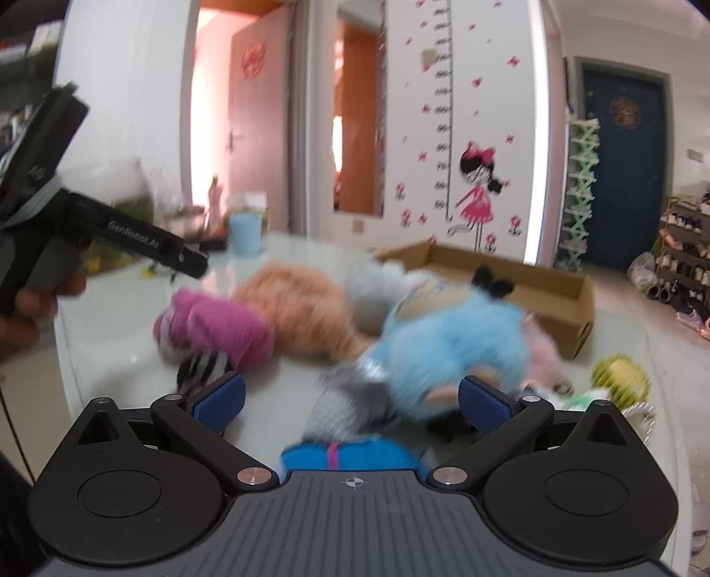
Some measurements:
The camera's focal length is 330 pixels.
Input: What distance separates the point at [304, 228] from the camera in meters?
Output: 2.24
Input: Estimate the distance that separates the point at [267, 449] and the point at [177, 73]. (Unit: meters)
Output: 1.85
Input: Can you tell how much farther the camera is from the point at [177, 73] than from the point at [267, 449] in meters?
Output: 1.01
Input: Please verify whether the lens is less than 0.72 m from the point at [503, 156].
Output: no
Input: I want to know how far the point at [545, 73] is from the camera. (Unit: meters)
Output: 1.15
